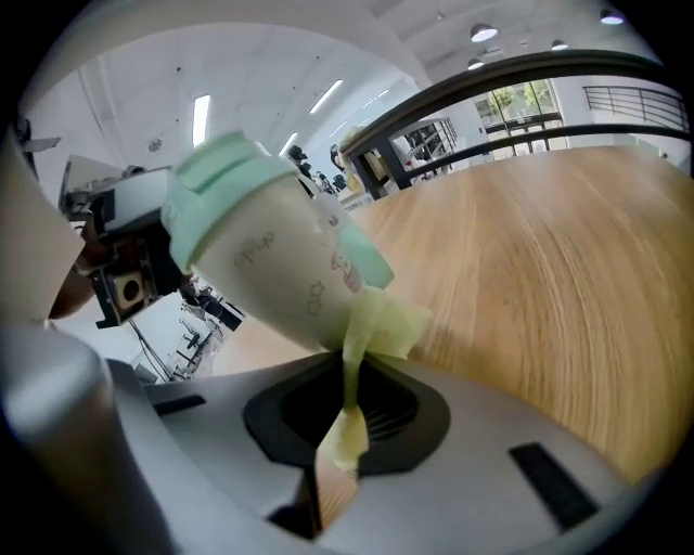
**Taking the surface at (245, 232) as the reference, how far behind it is the surface at (478, 359) in depth?**
The gap is 34mm.

**depth of the surface at (478, 204) relative to the surface at (358, 384), how much more**
Just about 134mm.

**Estimate depth: the surface at (441, 332).**
Maybe 136mm.

**The surface at (461, 184) farther than the surface at (357, 302) by?**
207mm more distance.

